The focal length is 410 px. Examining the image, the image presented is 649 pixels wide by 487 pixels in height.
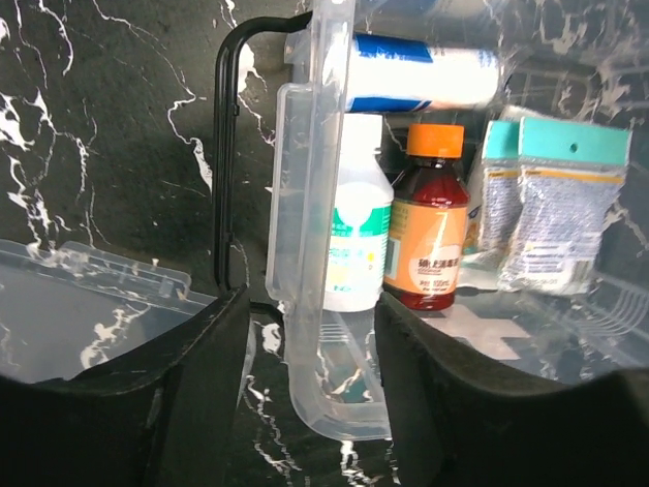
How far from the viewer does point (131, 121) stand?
8.08 inches

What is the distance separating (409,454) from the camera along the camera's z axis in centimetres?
8.7

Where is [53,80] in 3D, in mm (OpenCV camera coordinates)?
(-132, -80, 192)

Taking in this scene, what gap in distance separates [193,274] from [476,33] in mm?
213

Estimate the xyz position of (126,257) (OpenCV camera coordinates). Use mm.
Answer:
(-111, 8, 224)

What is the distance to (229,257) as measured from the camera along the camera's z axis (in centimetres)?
23.7

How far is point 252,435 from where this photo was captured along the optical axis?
0.910ft

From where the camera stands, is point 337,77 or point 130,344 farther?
point 130,344

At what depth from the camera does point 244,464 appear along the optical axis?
28.3 centimetres

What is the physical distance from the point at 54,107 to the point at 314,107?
6.33 inches

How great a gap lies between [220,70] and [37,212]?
12.1 cm

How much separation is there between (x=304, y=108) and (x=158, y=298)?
16.8cm

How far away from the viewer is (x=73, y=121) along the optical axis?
0.199 meters

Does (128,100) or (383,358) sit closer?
(383,358)

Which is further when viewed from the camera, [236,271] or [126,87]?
[236,271]

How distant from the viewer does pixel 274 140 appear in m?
0.223

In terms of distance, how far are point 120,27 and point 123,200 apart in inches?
3.34

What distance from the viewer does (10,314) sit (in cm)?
21.9

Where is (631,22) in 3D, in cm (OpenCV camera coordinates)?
(18.6, -13.4, 24.8)

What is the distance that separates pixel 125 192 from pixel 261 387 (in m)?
0.149

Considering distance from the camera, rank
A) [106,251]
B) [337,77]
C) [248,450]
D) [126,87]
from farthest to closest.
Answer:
[248,450], [106,251], [126,87], [337,77]

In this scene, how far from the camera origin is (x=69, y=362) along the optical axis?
0.768 ft

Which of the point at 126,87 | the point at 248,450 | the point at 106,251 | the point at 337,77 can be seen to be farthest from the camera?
the point at 248,450
